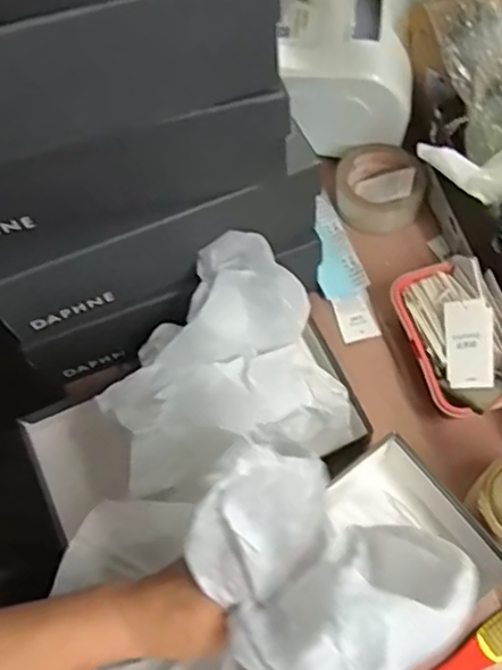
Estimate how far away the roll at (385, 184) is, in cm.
77.5
